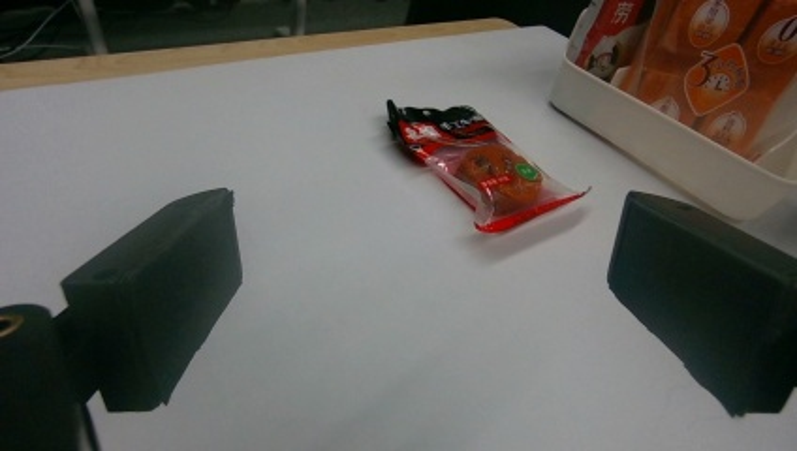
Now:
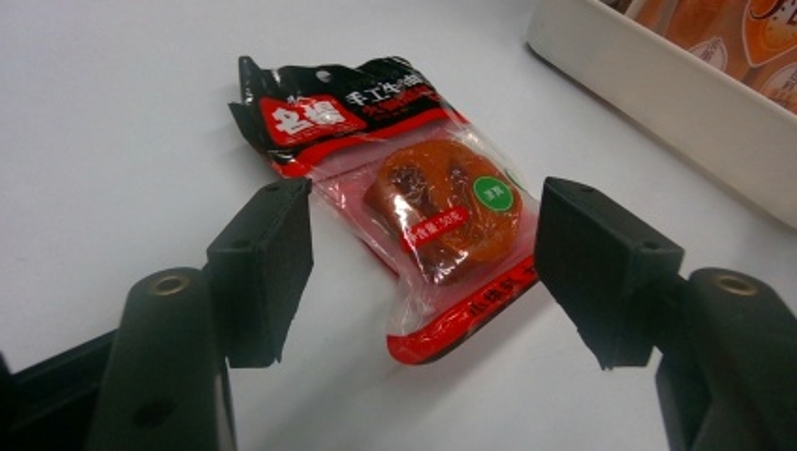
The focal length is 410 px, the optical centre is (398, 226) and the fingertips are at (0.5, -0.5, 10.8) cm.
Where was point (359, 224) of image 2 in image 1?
[455, 179]
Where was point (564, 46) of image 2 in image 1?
[574, 103]
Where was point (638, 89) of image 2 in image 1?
[621, 128]
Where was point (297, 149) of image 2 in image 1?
[420, 145]
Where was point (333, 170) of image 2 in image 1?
[439, 156]
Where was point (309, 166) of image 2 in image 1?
[427, 154]
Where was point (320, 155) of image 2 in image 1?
[431, 149]
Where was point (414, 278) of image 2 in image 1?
[485, 202]
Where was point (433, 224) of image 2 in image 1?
[495, 180]
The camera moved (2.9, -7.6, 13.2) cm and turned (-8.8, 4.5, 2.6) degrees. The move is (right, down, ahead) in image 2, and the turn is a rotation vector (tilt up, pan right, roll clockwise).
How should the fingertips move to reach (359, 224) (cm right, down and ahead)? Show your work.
Match in image 1: (455, 179)
Lens distortion: small
Without the rotation = (455, 179) rotated by (8.8, -4.5, -2.6) degrees = (420, 112)
Disparity in y = 112 - 224 = -112 px
Pixels from centre = 112 - 226 = -114 px
Depth = (focal length × move down - pixels from centre × move ahead) / disparity = (410 × (-7.6) - (-114) × 13.2) / (-112) = (-3116 - (-1504.8)) / (-112) = -1611.2 / (-112) = 14.4 cm
Right of the camera = (x - centre x) × depth / focal length = (359 - 398) × 14.4 / 410 = -1.4 cm
Down from the camera = (y - centre y) × depth / focal length = (224 - 226) × 14.4 / 410 = -0.1 cm
From the fingertips = (right, down, depth) - fingertips = (-1.4, -0.1, 14.4) - (0.5, -0.5, 10.8) = (-1.9, 0.4, 3.6) cm
Is that point where the fingertips would close? no
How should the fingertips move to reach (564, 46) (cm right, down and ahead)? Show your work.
Match in image 1: (574, 103)
Lens distortion: small
Without the rotation = (574, 103) rotated by (8.8, -4.5, -2.6) degrees = (539, 28)
Disparity in x = 539 - 564 = -25 px
Pixels from centre = 539 - 398 = 141 px
Depth = (focal length × move right - pixels from centre × move ahead) / disparity = (410 × 2.9 - 141 × 13.2) / (-25) = (1189 - 1861.2) / (-25) = -672.2 / (-25) = 26.9 cm
Right of the camera ≈ 11.0 cm
Down from the camera ≈ -11.9 cm
From the fingertips = (right, down, depth) - fingertips = (11.0, -11.9, 26.9) - (0.5, -0.5, 10.8) = (10.5, -11.4, 16.1) cm
Is that point where the fingertips would close? no
